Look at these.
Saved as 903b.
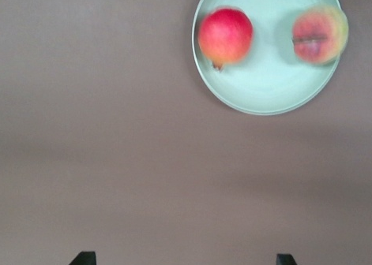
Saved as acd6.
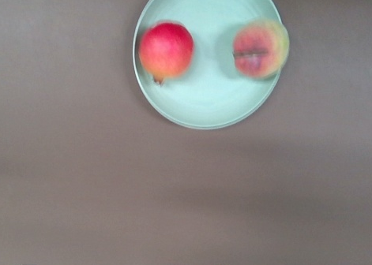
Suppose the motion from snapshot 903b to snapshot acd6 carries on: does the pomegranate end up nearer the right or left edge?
left
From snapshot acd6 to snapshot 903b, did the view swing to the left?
yes
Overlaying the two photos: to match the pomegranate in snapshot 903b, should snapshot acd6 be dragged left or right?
right
